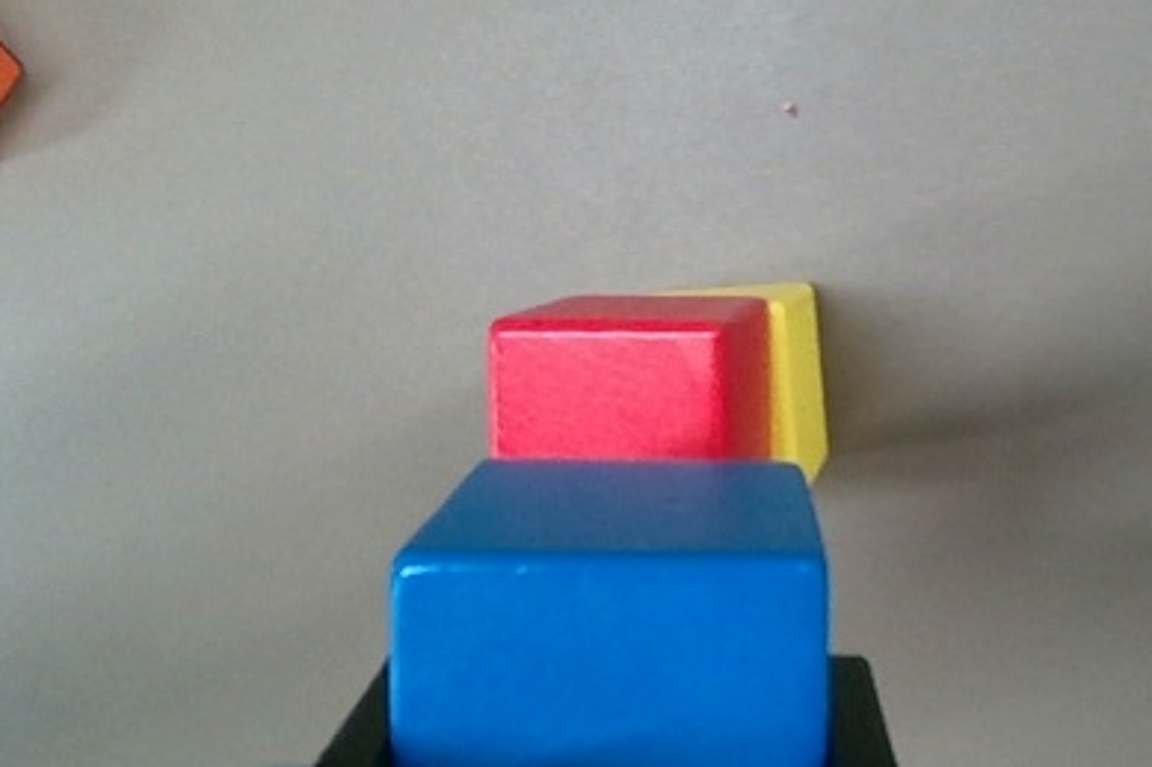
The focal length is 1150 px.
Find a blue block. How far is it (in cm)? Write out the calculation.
Position in the image: (605, 700)
Edge pixels: (392, 718), (827, 718)
Span in the image = 827 - 392 = 435 px
Physical span ≈ 4.9 cm
Depth = focal length · physical span / span in the image = 1150 · 4.9 / 435 = 13.0 cm
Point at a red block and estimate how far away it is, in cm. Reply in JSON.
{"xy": [599, 374], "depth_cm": 18.4}
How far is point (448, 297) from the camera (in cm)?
34.4
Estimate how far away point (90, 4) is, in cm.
36.3
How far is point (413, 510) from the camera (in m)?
0.354
